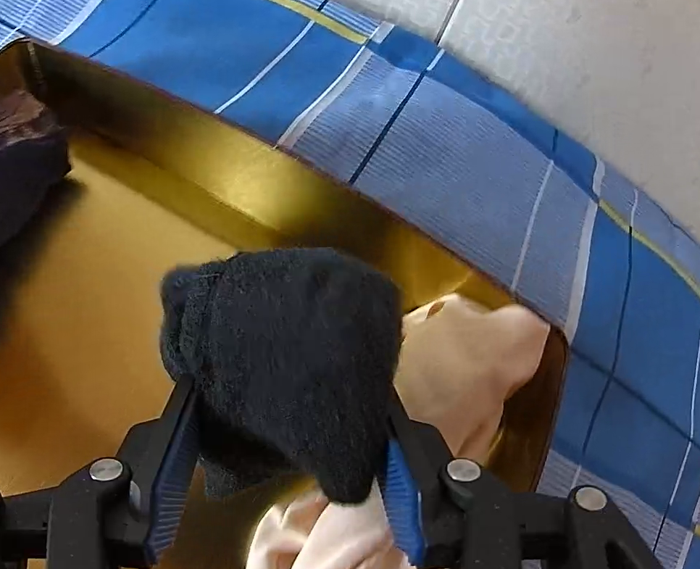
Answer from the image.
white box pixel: Can't see any white box
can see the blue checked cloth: Yep
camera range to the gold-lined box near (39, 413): 0.158 meters
